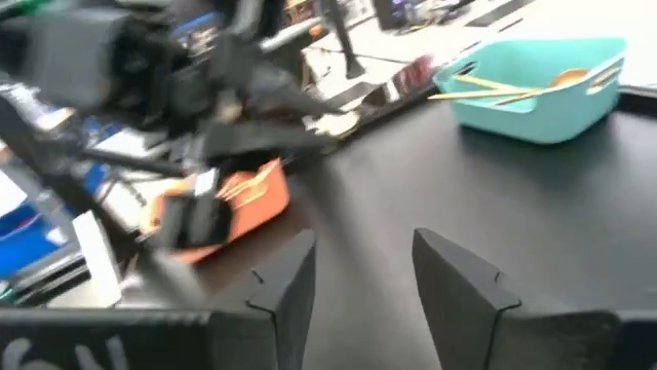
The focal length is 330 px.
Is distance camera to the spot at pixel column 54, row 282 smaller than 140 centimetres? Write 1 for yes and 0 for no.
1

